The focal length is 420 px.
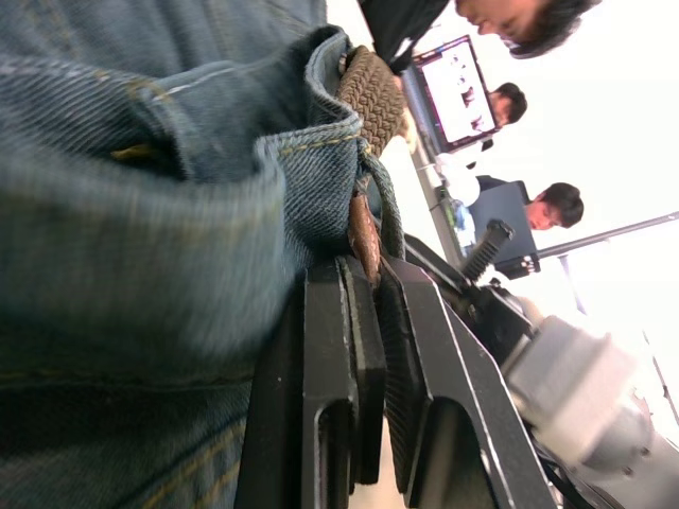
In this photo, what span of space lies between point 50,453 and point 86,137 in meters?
0.06

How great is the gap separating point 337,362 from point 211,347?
0.071 feet

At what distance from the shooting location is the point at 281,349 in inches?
2.49

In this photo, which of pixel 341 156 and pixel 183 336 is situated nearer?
pixel 183 336

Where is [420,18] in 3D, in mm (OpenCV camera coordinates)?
(176, -504, 893)

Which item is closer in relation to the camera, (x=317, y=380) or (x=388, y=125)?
(x=317, y=380)

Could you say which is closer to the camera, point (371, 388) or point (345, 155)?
point (371, 388)

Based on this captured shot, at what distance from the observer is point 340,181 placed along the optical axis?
9.0 cm

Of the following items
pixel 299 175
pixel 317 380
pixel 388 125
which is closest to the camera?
pixel 317 380

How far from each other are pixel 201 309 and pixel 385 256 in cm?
4.2

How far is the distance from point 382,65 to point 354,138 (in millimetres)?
63

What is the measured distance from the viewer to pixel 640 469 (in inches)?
7.89

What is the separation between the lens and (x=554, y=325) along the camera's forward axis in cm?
16.7

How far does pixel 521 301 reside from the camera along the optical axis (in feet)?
0.63

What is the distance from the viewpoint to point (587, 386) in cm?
14.9

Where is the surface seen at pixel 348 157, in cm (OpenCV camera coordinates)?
(0.2, -2.1, 9.1)

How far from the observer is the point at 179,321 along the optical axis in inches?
2.51

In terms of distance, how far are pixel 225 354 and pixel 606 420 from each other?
0.14 meters

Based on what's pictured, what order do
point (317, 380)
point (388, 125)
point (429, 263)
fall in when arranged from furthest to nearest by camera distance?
point (429, 263), point (388, 125), point (317, 380)

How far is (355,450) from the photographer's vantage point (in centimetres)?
6.2

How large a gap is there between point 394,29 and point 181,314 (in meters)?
0.98

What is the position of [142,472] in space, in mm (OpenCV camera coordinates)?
(-40, 45, 85)

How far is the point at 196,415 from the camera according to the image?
93 millimetres
